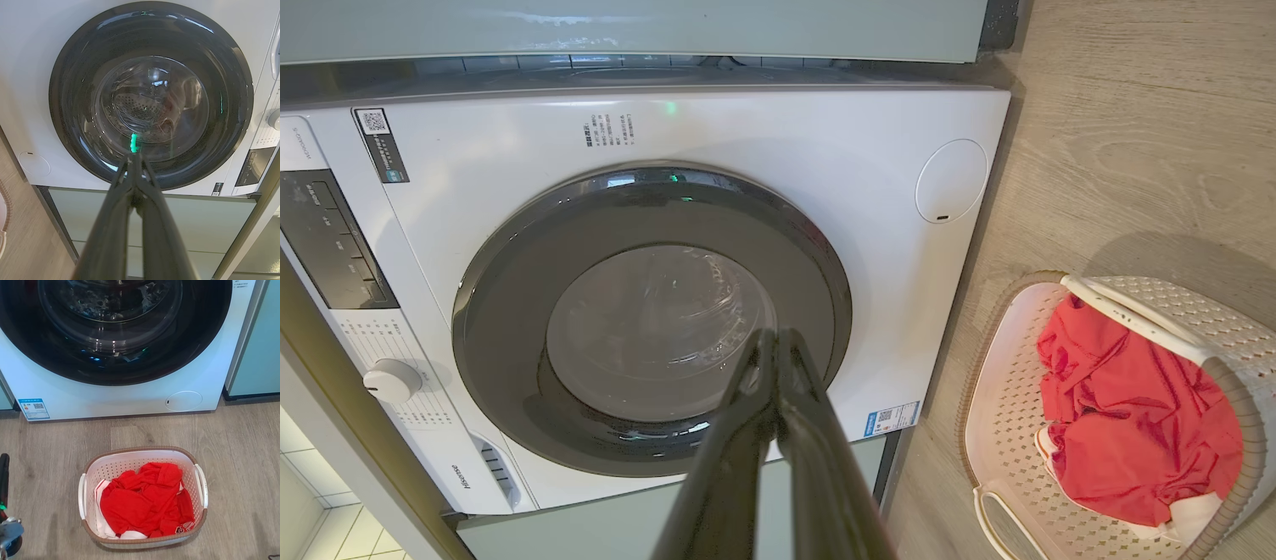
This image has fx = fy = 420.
viewer distance to the point at [1110, 241] (cm):
45.1
farther item, the point at [1148, 511] vs the basket seen at [1231, 342]:
point at [1148, 511]
farther of the point at [643, 411] and the point at [405, 146]:
point at [643, 411]
distance camera to the point at [582, 207] (cm):
40.2
the point at [495, 220] camera distance (cm):
42.3
